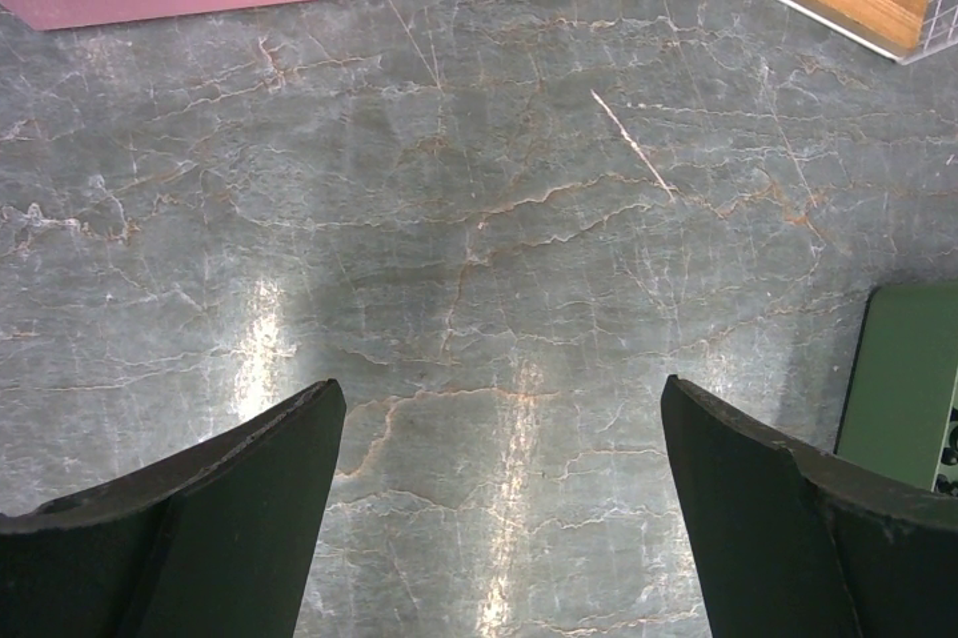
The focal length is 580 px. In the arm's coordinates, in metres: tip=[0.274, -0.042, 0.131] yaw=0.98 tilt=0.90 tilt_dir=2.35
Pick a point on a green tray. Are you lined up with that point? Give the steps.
Green tray: at (929, 321)
Where the gripper would land, going straight down: (437, 359)
Error right in the image ≈ 0.247 m
Error up in the image ≈ 0.018 m
Image right, in the arm's axes = (cos(yaw), sin(yaw)) = (cos(0.98), sin(0.98)) = (0.557, 0.830)
Image up, in the arm's axes = (-sin(yaw), cos(yaw)) = (-0.830, 0.557)
Move = error right × image right + error up × image up = 0.247 × (0.557, 0.830) + 0.018 × (-0.830, 0.557) = (0.123, 0.215) m
New position = tip + move = (0.274, -0.042) + (0.123, 0.215) = (0.397, 0.173) m
Distance to move = √(0.123² + 0.215²) = 0.248 m
Lined up (within 0.02 m)? 0.248 ≥ 0.02, so no
